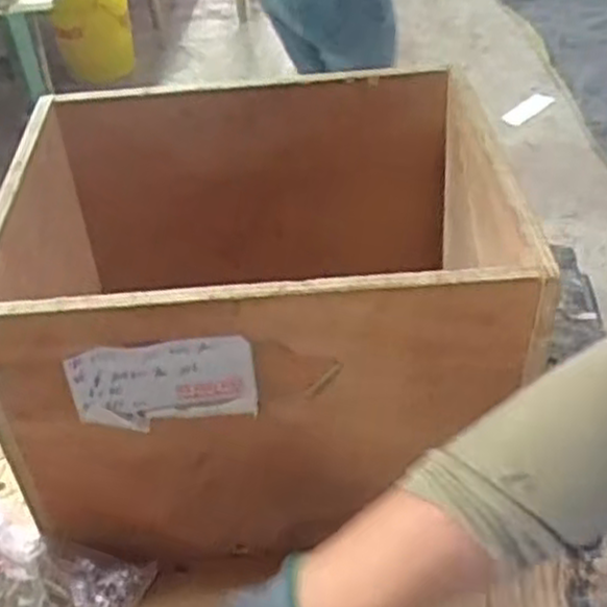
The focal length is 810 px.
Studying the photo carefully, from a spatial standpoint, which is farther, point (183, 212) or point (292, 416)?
point (183, 212)

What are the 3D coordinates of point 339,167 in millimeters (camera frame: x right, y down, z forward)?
(30, -116, 684)

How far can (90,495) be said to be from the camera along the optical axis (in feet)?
1.727

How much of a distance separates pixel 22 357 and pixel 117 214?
0.925 ft

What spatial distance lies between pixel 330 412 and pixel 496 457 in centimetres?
12.2

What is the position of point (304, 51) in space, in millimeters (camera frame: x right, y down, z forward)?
(0, -597, 1902)

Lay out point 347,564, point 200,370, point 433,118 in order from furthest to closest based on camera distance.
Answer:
point 433,118 → point 200,370 → point 347,564

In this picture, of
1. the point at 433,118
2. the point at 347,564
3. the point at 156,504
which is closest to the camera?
the point at 347,564

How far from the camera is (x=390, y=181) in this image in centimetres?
70.6

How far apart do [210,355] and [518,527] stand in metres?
0.180

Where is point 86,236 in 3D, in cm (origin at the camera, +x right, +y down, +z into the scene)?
(-19.0, -5.9, 69.2)

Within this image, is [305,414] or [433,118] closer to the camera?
[305,414]

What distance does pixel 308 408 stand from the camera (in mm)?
479

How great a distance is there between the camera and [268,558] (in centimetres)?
58.2

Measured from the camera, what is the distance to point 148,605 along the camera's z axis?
53.8 centimetres

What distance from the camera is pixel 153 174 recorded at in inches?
26.51

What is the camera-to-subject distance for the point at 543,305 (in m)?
0.437

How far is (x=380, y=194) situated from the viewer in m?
0.716

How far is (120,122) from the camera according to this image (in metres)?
0.628

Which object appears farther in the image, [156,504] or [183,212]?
[183,212]

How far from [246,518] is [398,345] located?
0.184m

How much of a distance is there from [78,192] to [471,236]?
328mm

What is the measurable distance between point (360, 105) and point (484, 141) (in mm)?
136
